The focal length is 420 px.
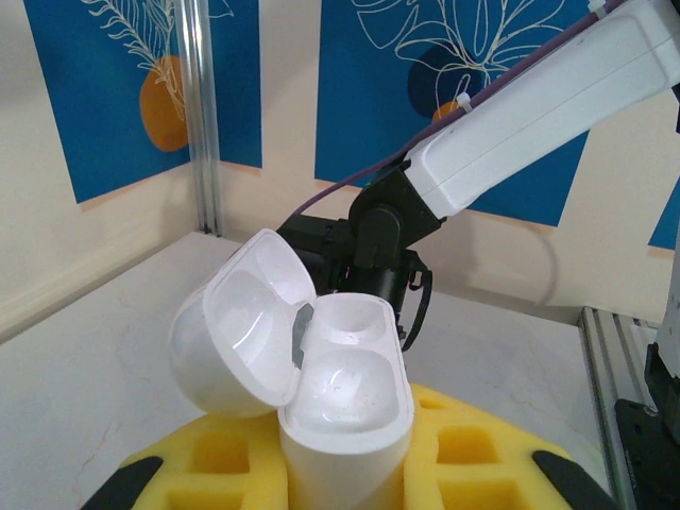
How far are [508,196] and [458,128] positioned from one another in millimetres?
399

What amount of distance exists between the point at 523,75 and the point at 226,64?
0.61 metres

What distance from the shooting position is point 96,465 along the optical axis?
0.39 m

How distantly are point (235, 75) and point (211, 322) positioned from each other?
77.9 cm

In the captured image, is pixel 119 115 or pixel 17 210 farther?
pixel 119 115

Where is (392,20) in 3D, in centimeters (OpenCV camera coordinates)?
(7.6, -34.3, 61.3)

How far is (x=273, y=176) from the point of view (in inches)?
31.67

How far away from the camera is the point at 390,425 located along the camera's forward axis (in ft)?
0.21

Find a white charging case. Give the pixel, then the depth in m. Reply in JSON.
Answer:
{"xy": [345, 393], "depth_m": 0.070}

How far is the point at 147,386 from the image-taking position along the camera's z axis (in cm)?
48.0

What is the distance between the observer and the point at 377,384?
2.81 inches

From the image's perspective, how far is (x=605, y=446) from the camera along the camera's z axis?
44.6 cm

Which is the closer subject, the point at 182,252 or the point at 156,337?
the point at 156,337

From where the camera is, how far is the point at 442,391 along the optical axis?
0.50 m

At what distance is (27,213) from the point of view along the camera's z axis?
1.784 ft

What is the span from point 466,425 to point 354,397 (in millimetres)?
21

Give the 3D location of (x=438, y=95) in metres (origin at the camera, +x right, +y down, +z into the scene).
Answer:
(0.148, -0.239, 0.632)

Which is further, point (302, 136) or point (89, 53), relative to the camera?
point (302, 136)
